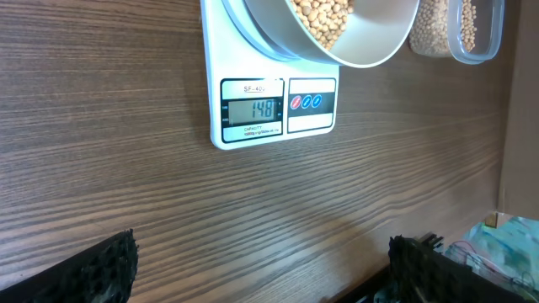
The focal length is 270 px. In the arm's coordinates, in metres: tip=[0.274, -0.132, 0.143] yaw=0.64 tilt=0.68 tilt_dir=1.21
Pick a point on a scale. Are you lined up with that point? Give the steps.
Scale: pixel (252, 138)
Spot straight below the gripper: (162, 174)
Error right in the image ≈ 0.078 m
Error up in the image ≈ 0.029 m
Image right, in the arm's axes = (cos(yaw), sin(yaw)) = (cos(0.64), sin(0.64)) = (0.802, 0.597)
Image up, in the arm's axes = (-sin(yaw), cos(yaw)) = (-0.597, 0.802)
Move = error right × image right + error up × image up = 0.078 × (0.802, 0.597) + 0.029 × (-0.597, 0.802) = (0.045, 0.070) m
Goal = tip + move = (0.274, -0.132) + (0.045, 0.070) = (0.319, -0.062) m
Distance to move = √(0.045² + 0.070²) = 0.083 m
Lined up (within 0.02 m)? 0.083 ≥ 0.02, so no
